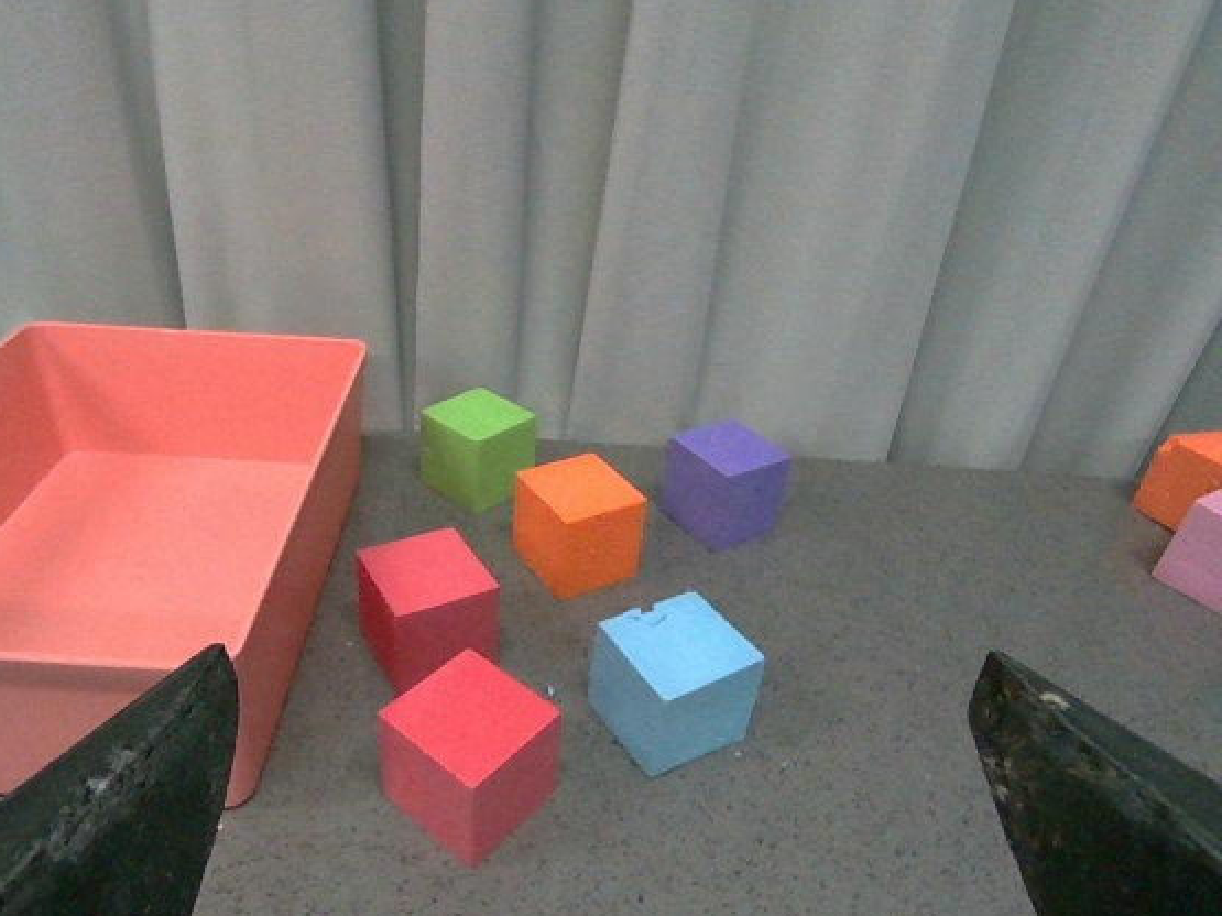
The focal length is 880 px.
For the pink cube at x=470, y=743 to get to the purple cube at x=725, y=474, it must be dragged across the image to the right.
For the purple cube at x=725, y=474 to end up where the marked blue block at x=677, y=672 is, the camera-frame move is 60 mm left, 102 mm down and 155 mm back.
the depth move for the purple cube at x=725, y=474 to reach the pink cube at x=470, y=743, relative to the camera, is closer
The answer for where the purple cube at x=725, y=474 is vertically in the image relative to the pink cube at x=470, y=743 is up.
